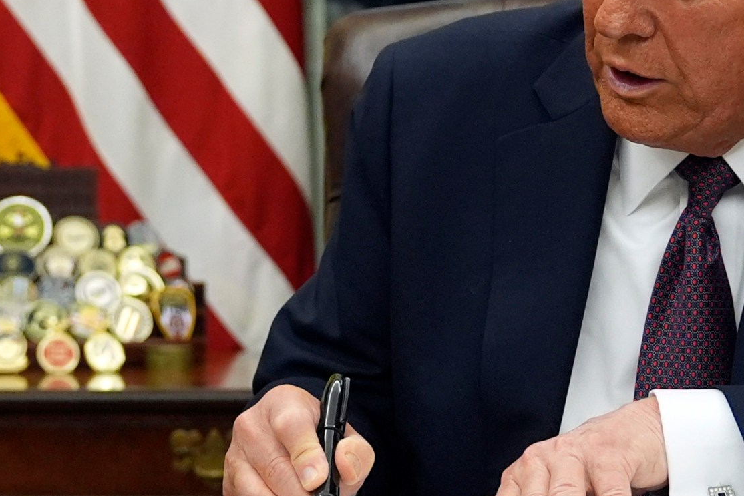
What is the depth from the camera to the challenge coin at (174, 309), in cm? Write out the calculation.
Opposite edges: (177, 284), (176, 342)
Actual size parallel to the image plane ≈ 9.5 cm
Size in pixels = √((177 − 176)² + (342 − 284)²) = 58 px
Focal length ≈ 1720 px
Depth = focal length × actual size ÷ size in pixels = 1720 × 9.5 ÷ 58 = 281.7 cm
